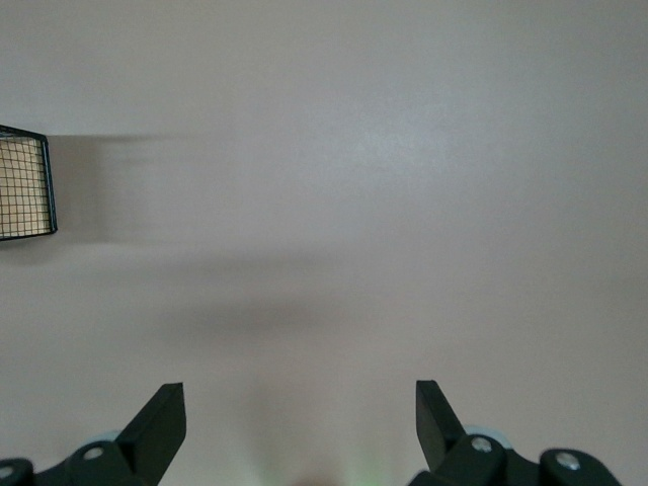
[request] how far apart the point at (510, 463) and the point at (544, 60)
Answer in mm. Reply in plain English.
[reply] A straight line from the point at (510, 463) to the point at (544, 60) would be 655 millimeters long.
[request] Can you tell if the point at (290, 244) is closer to the camera than the point at (510, 463)?
[reply] no
[request] Camera-to-point at (179, 128) range? Answer in mm. Reply in plain English.
[reply] The estimated depth of the point at (179, 128) from the camera is 614 millimeters.
